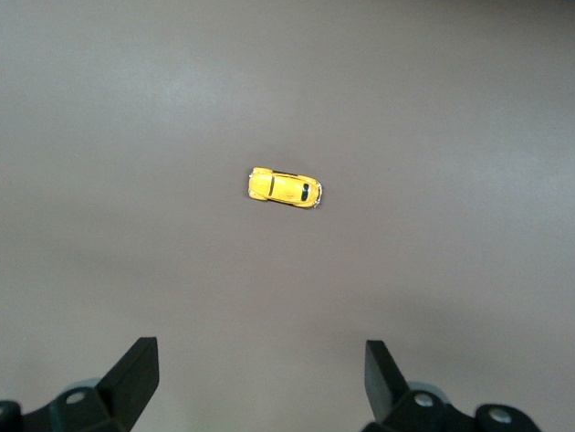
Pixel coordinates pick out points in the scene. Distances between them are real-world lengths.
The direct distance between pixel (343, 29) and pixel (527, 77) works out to 27.5 cm.
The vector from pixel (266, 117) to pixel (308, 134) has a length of 6.8 cm.
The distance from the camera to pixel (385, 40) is 51.5 cm.
